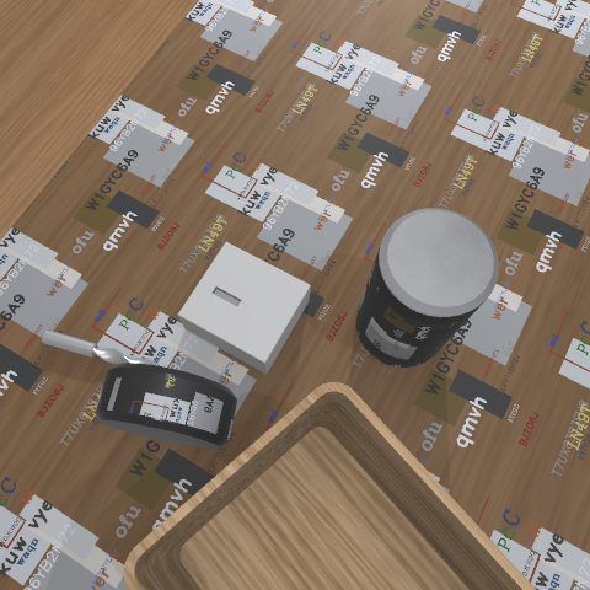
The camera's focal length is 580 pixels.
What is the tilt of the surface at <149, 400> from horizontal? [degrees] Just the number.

3

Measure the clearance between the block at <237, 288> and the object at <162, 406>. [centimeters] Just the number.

2.9

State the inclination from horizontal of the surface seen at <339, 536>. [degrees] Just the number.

0

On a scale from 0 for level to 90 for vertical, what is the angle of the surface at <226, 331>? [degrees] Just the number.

1

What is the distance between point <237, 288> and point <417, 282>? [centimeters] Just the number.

14.1

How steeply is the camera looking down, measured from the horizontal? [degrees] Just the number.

69

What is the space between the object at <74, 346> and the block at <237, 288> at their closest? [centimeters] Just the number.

3.3

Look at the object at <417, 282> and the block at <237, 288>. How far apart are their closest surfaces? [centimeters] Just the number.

3.7

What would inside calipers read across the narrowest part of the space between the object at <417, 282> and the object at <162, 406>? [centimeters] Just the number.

9.9

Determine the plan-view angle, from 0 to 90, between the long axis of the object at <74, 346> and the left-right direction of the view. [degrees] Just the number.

16

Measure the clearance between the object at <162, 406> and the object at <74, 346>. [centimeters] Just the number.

1.2

